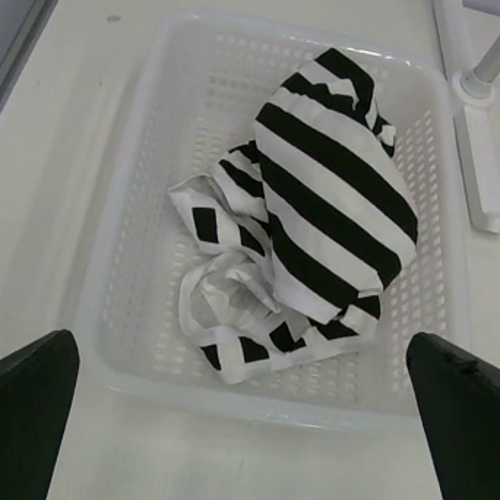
Q: lateral offset of the white perforated basket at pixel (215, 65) from the end effector's fingertips. I need it in millimeters.

Left by 38 mm

How much farther forward along the tool axis is the white perforated basket than the fingertips? I need it in millimeters.

406 mm

